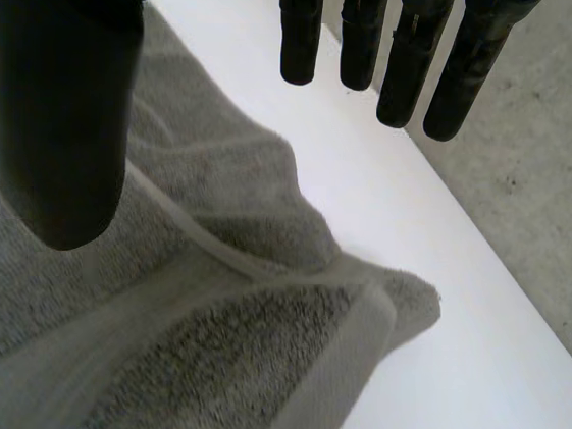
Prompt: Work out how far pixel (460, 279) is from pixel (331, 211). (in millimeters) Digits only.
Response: 180

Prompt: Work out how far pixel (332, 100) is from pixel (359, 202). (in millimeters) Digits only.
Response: 165

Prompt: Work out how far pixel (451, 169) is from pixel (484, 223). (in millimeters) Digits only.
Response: 93

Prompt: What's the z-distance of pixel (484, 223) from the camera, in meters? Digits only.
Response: 0.572

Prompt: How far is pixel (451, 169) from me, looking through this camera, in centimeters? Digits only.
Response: 59.8

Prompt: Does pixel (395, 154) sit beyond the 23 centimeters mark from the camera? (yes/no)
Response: Yes.

